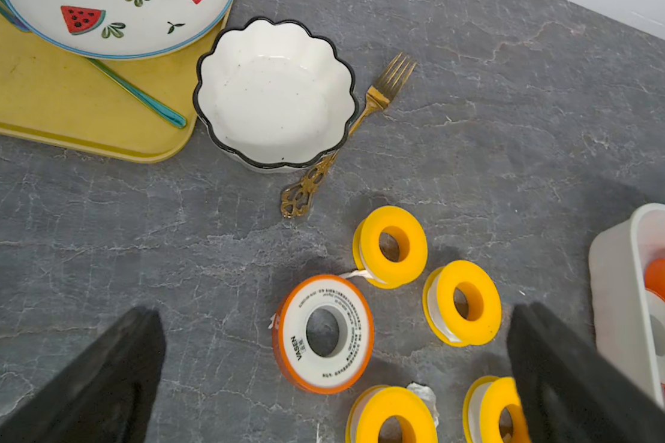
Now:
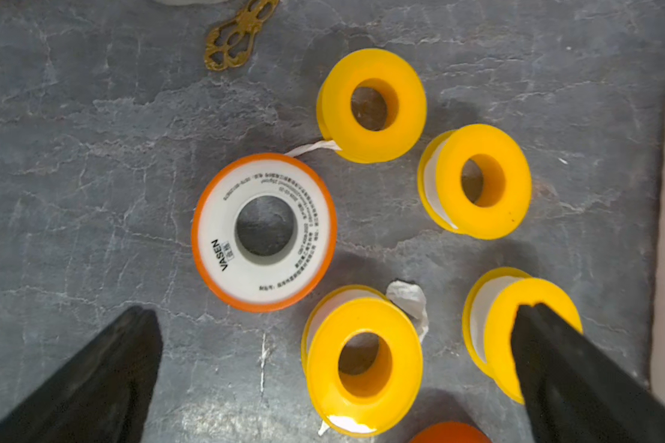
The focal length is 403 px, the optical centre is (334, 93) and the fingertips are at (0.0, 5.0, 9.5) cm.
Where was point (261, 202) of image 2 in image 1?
[319, 313]
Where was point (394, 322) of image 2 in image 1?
[416, 407]
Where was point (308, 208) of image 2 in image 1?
[354, 316]
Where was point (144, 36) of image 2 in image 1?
[242, 192]
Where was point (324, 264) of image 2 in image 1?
[365, 359]
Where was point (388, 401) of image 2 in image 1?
out of view
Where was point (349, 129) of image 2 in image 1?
[378, 261]
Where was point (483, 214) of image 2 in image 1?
[470, 326]
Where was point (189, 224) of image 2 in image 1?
[270, 327]
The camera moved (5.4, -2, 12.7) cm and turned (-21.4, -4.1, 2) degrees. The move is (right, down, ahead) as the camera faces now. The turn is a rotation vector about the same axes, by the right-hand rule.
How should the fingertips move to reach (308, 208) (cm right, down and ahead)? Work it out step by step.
Same point in image 1: (354, 316)
Lens distortion: small
Without the rotation = (354, 316) rotated by (21.4, 4.1, -2) degrees = (384, 146)
Disparity in x = 384 - 308 = 76 px
Pixels from centre = 384 - 334 = 50 px
Depth = (focal length · move right - pixels from centre · move ahead) / disparity = (403 · 5.4 - 50 · 12.7) / 76 = (2176.2 - 635) / 76 = 1541.2 / 76 = 20.3 cm
Right of the camera ≈ -1.3 cm
Down from the camera ≈ 5.4 cm
Offset = (right, down, depth) - fingertips = (-1.3, 5.4, 20.3) - (0.0, 5.0, 9.5) = (-1.3, 0.4, 10.8) cm
If I closed now, would that point be between the fingertips? no
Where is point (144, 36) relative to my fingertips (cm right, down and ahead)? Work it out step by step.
Same point in image 1: (242, 192)
Lens distortion: small
Without the rotation = (242, 192) rotated by (21.4, 4.1, -2) degrees = (275, 41)
Disparity in x = 275 - 144 = 131 px
Pixels from centre = 275 - 334 = -59 px
Depth = (focal length · move right - pixels from centre · move ahead) / disparity = (403 · 5.4 - (-59) · 12.7) / 131 = (2176.2 - (-749.3)) / 131 = 2925.5 / 131 = 22.3 cm
Right of the camera ≈ -10.6 cm
Down from the camera ≈ -3.0 cm
Offset = (right, down, depth) - fingertips = (-10.6, -3.0, 22.3) - (0.0, 5.0, 9.5) = (-10.6, -8.0, 12.8) cm
If I closed now, would that point be between the fingertips? no
